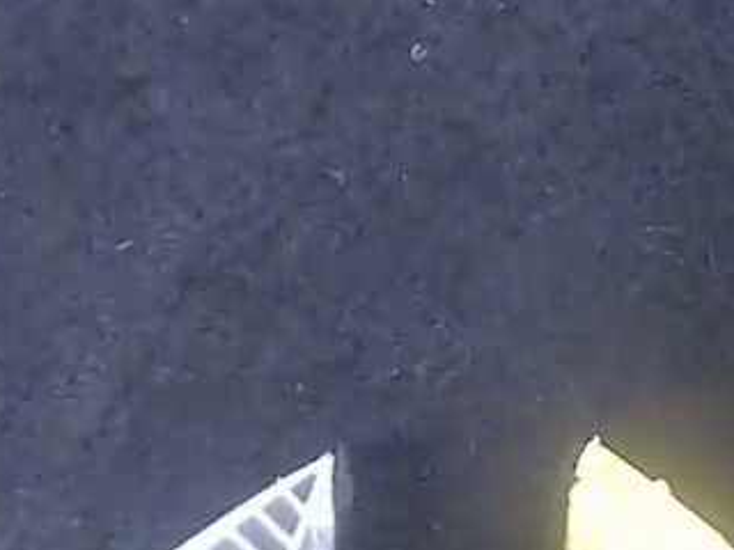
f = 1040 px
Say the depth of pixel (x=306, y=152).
The camera is 126 millimetres from pixel (x=306, y=152).
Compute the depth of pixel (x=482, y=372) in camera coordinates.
About 129 millimetres from the camera.
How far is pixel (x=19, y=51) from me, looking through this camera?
Pixel (x=19, y=51) sits about 123 millimetres away.
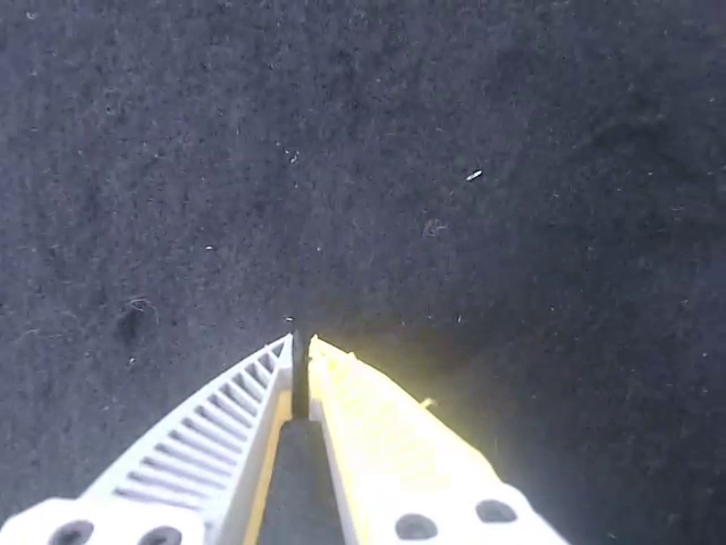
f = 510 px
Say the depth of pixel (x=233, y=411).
The camera is 98 millimetres from pixel (x=233, y=411).
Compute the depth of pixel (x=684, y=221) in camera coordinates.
About 133 millimetres from the camera.
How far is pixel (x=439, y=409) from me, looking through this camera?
Pixel (x=439, y=409) sits about 133 millimetres away.
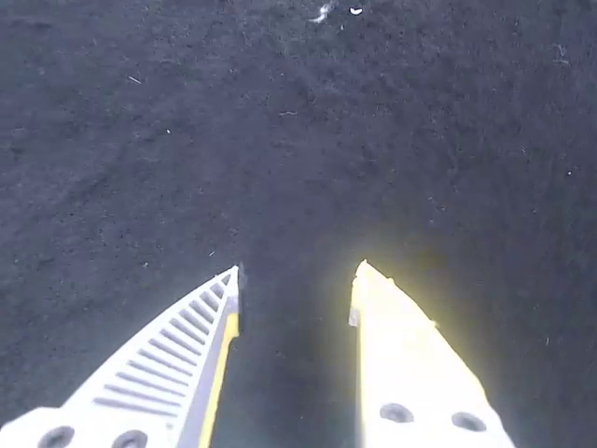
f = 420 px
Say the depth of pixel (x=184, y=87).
The camera is 177 millimetres from pixel (x=184, y=87).
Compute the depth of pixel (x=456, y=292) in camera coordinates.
About 192 millimetres from the camera.
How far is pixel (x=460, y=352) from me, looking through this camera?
Pixel (x=460, y=352) sits about 190 millimetres away.
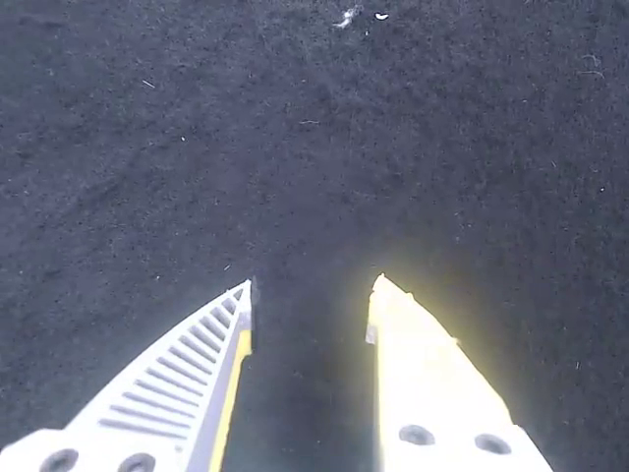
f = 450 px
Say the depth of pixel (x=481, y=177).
The camera is 200 millimetres from pixel (x=481, y=177).
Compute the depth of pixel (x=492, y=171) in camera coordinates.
About 201 millimetres from the camera.
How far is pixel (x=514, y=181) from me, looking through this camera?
Pixel (x=514, y=181) sits about 203 millimetres away.
